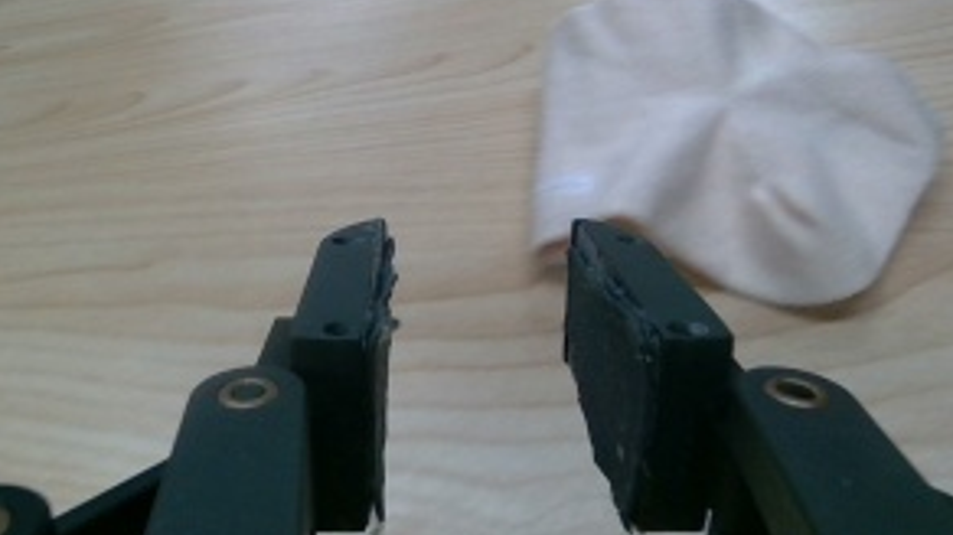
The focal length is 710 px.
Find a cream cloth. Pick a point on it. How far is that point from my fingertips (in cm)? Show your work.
Where the fingertips would meet: at (479, 282), depth: about 11.2 cm
Cream cloth: at (749, 138), depth: about 17.2 cm
Forward = object depth - fingertip depth = 17.2 - 11.2 = 6.0 cm
Right of the fingertips: about 7.0 cm
Down from the fingertips: about -3.1 cm
Distance = sqrt(forward^2 + right^2 + down^2) = sqrt(6.0^2 + 7.0^2 + (-3.1)^2) = 9.7 cm
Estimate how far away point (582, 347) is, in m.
0.10
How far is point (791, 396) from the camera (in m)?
0.07
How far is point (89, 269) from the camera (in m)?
0.24
